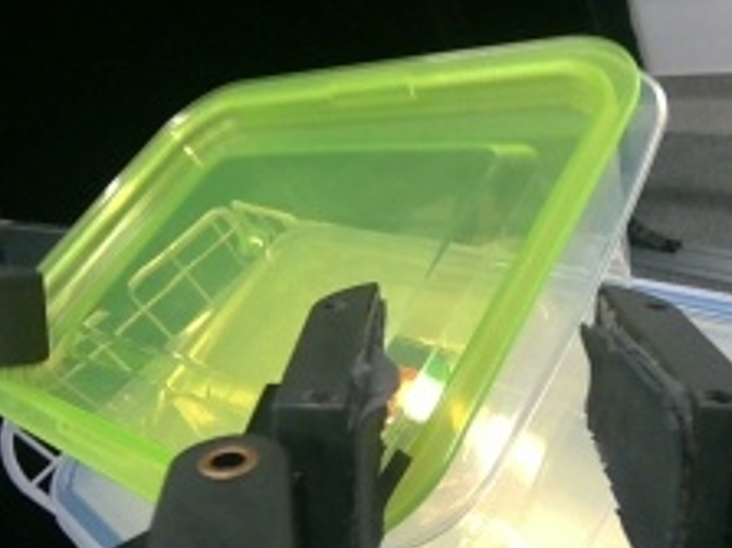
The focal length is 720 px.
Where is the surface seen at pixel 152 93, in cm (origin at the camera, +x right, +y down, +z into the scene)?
(-32.6, -27.9, 115.3)

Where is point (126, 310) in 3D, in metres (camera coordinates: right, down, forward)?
(-0.087, 0.014, 0.270)

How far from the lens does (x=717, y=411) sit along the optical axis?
0.226 feet

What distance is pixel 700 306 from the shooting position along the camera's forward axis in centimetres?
15.4

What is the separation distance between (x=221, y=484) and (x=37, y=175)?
1.119m

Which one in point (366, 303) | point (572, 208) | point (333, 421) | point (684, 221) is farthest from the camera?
point (684, 221)

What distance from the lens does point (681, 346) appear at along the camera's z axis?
83 millimetres

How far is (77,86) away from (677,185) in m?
1.290

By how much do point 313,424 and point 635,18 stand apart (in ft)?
6.385

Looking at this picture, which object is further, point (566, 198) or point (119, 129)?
point (119, 129)

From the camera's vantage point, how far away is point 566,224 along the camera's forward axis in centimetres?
14.5

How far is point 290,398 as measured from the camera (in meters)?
0.078

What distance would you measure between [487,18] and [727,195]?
664mm

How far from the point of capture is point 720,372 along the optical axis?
0.076 m

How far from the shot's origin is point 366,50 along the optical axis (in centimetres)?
137.4

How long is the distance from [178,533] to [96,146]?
114.4 cm

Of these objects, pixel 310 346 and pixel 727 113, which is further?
pixel 727 113

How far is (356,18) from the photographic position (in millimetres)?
1345

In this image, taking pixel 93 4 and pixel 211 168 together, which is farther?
pixel 93 4

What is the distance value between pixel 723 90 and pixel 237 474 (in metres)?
2.004

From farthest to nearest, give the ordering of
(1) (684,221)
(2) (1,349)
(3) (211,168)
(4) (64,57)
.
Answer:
(1) (684,221) → (4) (64,57) → (3) (211,168) → (2) (1,349)

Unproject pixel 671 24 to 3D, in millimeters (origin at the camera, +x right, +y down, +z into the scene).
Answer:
(756, -616, 1721)

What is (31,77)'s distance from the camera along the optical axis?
1.044 meters
